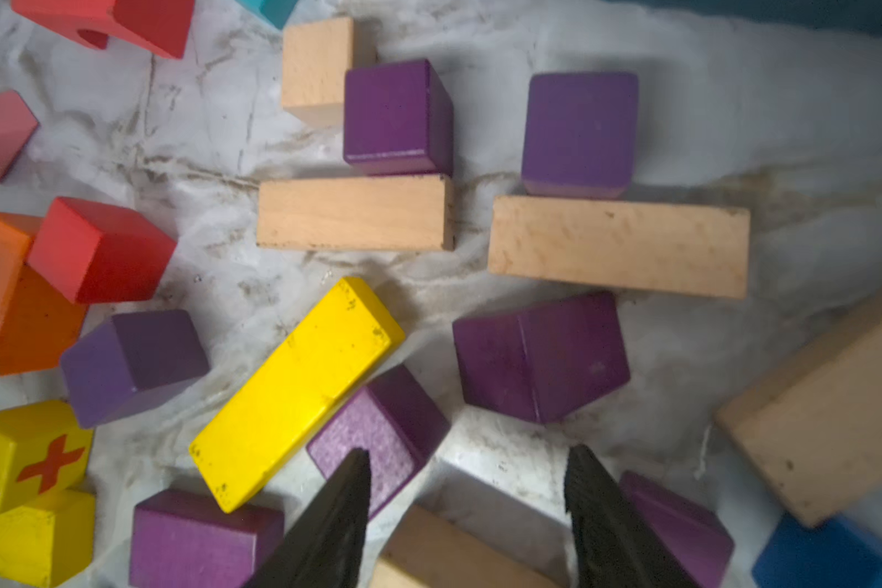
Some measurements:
(1) Rotate the picture 270 degrees clockwise. Does the purple cube at (x=541, y=357) end up above or below the matte purple wooden bar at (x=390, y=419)?
Solution: Above.
(2) Which sits closer to the frame's left border: the purple brick at (x=578, y=157) or the matte purple wooden bar?
Solution: The matte purple wooden bar.
